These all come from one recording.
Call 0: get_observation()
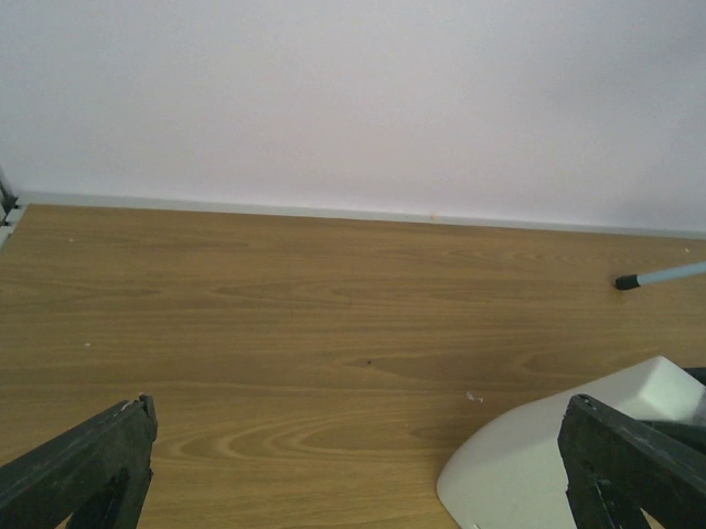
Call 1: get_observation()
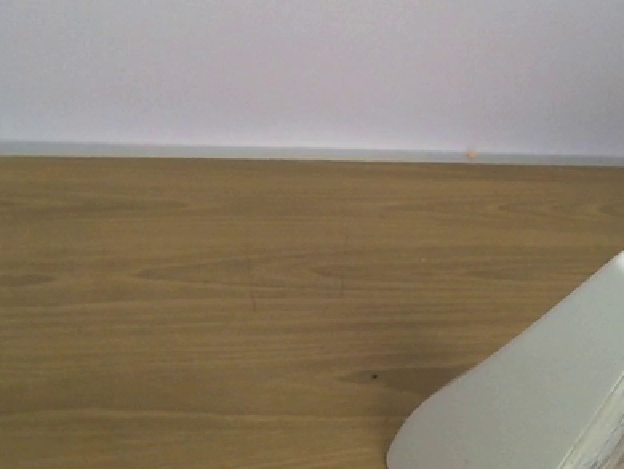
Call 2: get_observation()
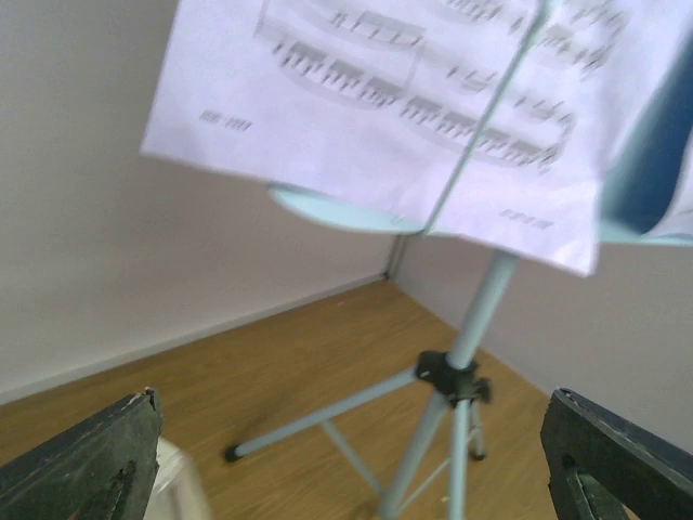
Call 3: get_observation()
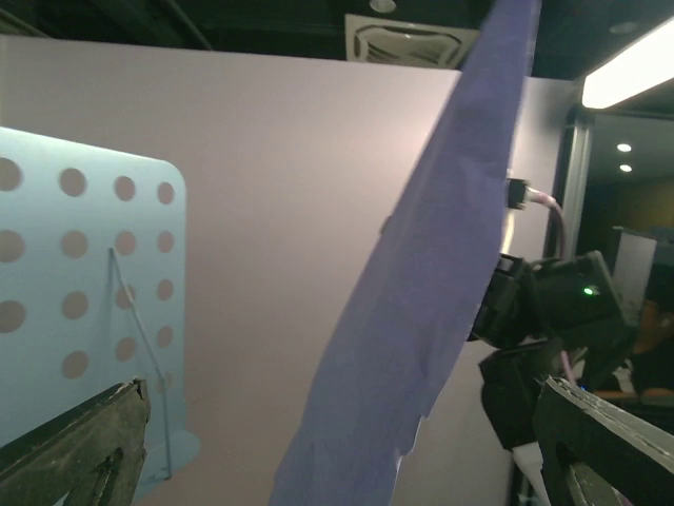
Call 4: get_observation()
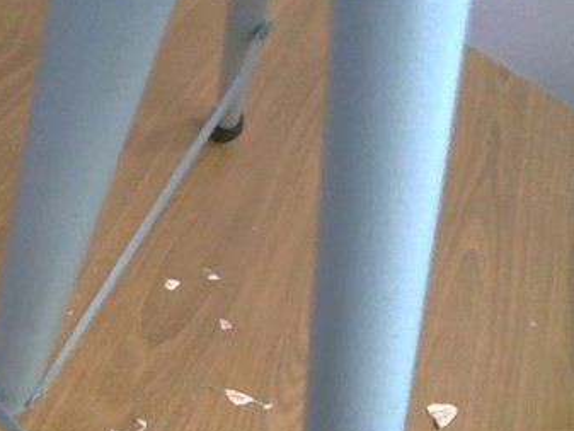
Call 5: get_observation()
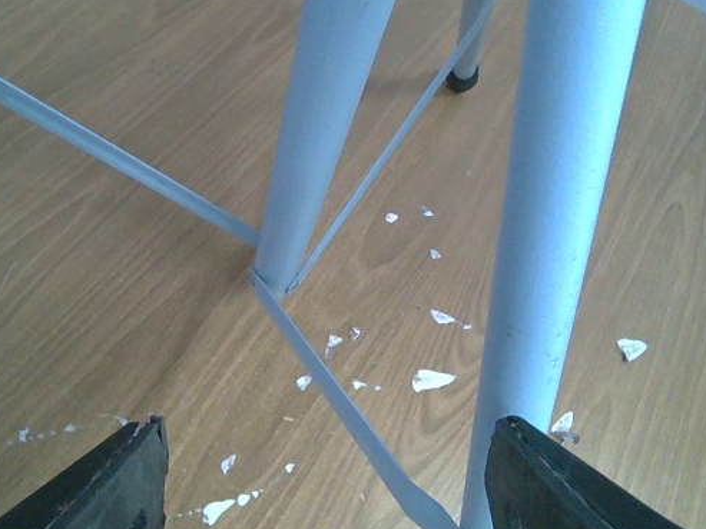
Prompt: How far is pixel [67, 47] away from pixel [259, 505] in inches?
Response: roughly 10.6 inches

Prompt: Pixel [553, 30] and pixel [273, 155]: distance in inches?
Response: roughly 9.3 inches

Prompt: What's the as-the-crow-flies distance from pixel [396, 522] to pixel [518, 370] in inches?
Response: roughly 6.5 inches

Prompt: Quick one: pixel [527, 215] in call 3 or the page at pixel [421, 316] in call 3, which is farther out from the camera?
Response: pixel [527, 215] in call 3

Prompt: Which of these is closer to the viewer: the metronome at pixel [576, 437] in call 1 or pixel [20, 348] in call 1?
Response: the metronome at pixel [576, 437] in call 1

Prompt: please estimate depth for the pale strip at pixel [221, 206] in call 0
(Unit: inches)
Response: roughly 21.8 inches

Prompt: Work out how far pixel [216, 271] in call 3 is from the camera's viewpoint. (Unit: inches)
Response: roughly 29.5 inches

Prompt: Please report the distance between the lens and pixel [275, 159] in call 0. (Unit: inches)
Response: roughly 20.9 inches

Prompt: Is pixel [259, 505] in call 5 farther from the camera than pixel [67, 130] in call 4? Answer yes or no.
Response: yes

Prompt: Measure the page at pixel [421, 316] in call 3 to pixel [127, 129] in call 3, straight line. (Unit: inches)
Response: roughly 30.1 inches

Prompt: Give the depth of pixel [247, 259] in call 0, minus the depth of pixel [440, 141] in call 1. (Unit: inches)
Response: -3.9 inches

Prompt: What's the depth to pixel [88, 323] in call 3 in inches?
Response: roughly 11.5 inches

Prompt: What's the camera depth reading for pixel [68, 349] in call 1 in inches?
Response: roughly 15.0 inches

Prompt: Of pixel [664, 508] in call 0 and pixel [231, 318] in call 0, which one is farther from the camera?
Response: pixel [231, 318] in call 0

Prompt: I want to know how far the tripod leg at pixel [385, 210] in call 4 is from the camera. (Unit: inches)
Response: roughly 3.0 inches

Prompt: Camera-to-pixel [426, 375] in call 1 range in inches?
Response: roughly 15.7 inches

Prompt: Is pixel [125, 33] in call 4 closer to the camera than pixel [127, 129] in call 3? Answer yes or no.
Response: yes

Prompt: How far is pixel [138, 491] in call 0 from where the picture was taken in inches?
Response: roughly 3.5 inches

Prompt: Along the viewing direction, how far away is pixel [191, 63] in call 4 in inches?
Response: roughly 16.2 inches

